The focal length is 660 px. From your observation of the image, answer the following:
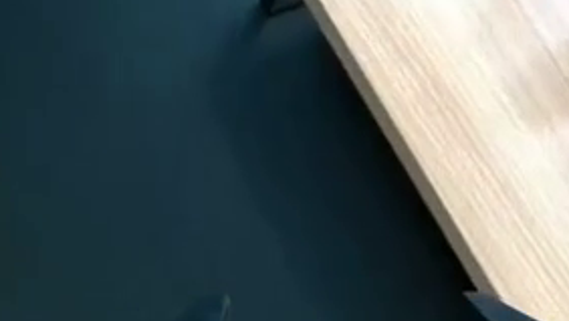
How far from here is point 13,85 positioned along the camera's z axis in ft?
0.986

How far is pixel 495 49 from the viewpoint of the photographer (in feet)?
0.984

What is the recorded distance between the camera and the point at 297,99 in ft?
1.062

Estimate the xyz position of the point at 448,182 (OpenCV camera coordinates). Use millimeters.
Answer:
(68, 9, 271)

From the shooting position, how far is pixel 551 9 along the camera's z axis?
31.5cm

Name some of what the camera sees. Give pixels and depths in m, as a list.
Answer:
- pale shelf [543,122]: 0.290 m

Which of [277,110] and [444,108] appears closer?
[444,108]

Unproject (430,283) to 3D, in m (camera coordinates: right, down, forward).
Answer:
(0.067, 0.057, 0.299)

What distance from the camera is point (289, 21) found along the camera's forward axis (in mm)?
340

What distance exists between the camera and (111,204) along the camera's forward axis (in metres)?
0.287

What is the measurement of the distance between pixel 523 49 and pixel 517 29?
10 millimetres

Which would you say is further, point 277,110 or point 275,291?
point 277,110

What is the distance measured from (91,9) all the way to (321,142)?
127 mm

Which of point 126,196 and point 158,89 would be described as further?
point 158,89

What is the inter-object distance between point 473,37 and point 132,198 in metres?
0.168

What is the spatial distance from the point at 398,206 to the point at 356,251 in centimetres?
3.1

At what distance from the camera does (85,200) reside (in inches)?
11.26

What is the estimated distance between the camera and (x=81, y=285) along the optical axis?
0.892 feet
